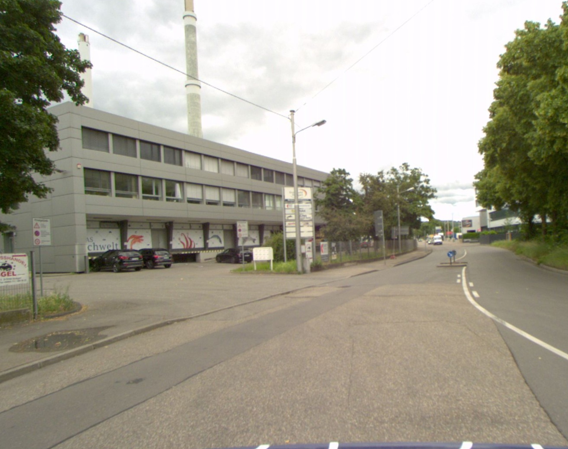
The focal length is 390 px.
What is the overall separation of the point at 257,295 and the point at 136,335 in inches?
260

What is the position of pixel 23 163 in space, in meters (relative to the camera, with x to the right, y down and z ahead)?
(-5.81, -1.34, 9.95)

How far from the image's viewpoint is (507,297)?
403 inches

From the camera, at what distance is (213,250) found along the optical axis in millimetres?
45294

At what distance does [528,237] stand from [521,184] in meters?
17.6

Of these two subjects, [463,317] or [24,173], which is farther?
[24,173]

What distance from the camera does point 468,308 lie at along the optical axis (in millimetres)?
8859

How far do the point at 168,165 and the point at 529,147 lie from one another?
29.7 meters

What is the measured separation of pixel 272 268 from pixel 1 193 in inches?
592

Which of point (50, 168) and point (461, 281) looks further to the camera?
point (461, 281)

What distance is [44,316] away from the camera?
1084cm

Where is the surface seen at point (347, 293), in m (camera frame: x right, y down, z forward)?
(2.30, 2.44, 13.48)

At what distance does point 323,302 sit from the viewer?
11587 mm

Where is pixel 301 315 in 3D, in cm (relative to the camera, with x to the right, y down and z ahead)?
(48, 224, 963)

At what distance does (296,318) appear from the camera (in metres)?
9.26

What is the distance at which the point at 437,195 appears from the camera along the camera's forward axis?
65311 mm

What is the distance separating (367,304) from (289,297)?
3.95 metres

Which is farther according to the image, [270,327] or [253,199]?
[253,199]

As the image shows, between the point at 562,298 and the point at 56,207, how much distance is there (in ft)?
109

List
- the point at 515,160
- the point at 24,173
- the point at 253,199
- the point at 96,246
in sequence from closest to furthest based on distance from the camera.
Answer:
the point at 24,173 → the point at 515,160 → the point at 96,246 → the point at 253,199

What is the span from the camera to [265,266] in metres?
25.4

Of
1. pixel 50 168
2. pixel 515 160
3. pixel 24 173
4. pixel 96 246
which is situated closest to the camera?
pixel 24 173

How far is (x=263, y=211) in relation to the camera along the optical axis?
49.1m
